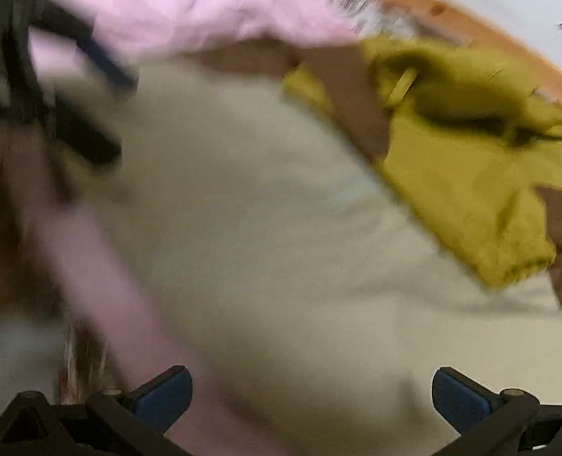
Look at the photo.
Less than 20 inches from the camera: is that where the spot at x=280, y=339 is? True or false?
True.

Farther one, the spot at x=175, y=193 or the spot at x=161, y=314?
The spot at x=175, y=193.

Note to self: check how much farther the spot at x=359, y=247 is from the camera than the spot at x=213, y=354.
3.4 inches.

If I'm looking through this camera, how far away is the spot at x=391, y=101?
15.7 inches.

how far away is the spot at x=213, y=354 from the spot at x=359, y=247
4.9 inches.

